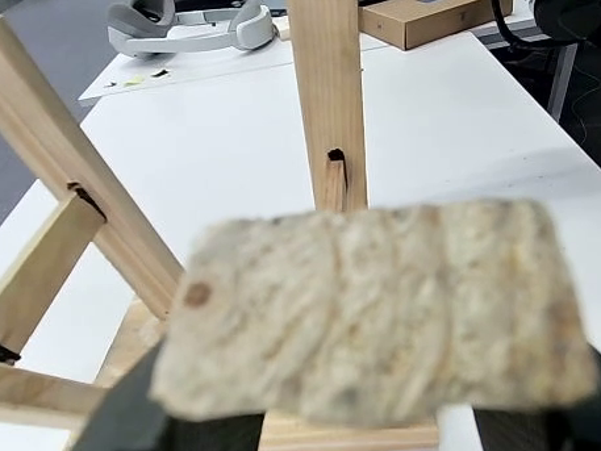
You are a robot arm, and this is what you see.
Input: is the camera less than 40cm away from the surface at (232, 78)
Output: No.
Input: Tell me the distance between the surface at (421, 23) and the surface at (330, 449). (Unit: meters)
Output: 0.641m.
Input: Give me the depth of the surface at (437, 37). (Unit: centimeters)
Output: 67.2cm.
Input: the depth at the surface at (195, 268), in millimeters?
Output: 65mm.
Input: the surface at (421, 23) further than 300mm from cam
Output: Yes.
